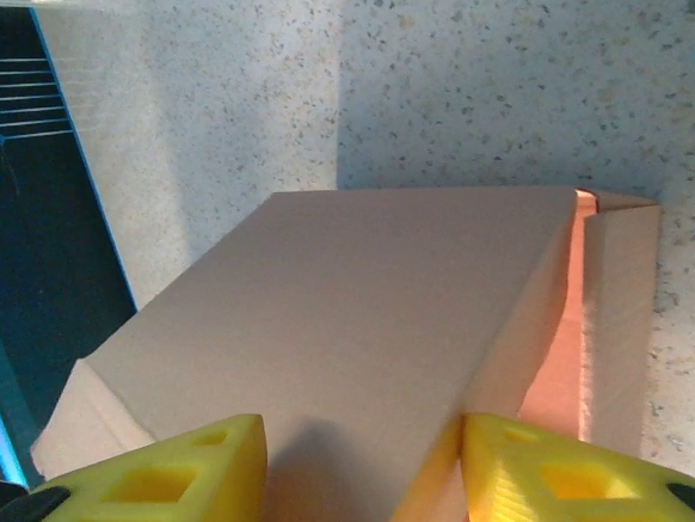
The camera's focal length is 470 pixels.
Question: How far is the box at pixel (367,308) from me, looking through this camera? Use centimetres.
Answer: 12.4cm

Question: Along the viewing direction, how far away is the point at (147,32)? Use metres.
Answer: 0.372m

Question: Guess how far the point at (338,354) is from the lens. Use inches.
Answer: 4.5in

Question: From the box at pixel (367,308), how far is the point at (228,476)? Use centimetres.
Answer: 6.3cm

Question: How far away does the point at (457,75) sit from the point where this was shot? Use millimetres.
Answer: 168mm

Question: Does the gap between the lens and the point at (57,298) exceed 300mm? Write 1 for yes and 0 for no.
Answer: 1

